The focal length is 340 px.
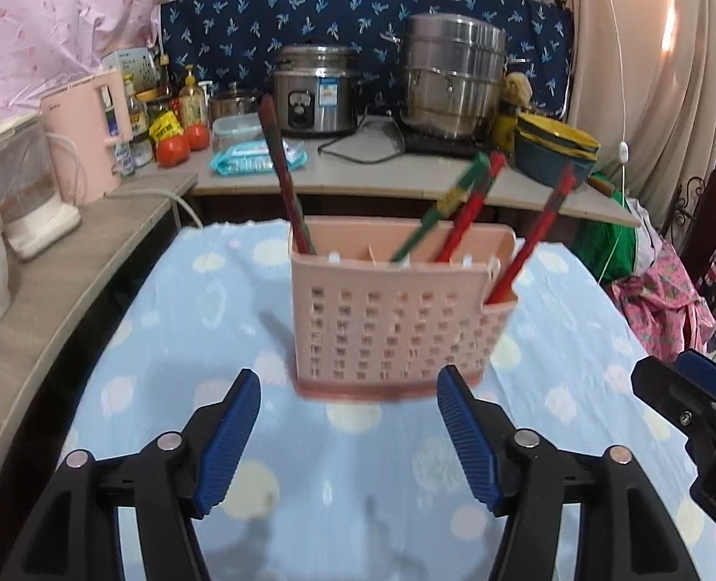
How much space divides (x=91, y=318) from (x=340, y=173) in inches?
20.52

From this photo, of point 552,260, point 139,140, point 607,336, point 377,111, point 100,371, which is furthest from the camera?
point 377,111

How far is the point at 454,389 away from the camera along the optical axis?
9.9 centimetres

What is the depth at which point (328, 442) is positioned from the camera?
26.6 centimetres

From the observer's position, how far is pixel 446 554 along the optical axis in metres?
0.195

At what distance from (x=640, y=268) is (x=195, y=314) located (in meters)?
1.130

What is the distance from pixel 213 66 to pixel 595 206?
50.00 inches

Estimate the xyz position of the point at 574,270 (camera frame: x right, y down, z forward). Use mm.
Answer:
(371, -32, 503)

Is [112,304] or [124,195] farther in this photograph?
[124,195]

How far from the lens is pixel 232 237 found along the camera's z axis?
0.490 meters

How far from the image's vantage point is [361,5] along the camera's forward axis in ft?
2.654

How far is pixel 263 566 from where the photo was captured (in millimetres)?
180

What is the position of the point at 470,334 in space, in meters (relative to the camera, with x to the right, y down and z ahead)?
(0.093, 0.036, 0.271)

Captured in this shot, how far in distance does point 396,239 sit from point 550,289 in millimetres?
315

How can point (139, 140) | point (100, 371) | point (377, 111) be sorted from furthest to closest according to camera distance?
point (377, 111) > point (139, 140) > point (100, 371)

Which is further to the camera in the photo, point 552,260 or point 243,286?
point 552,260

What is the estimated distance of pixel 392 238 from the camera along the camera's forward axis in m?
0.273

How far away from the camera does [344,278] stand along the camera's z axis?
0.720 feet

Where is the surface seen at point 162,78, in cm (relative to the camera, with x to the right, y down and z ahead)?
(-61.6, -66.8, 80.3)

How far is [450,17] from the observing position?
0.590m

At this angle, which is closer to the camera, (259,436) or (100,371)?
(259,436)

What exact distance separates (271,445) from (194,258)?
294 millimetres

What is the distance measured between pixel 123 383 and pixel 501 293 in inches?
14.63
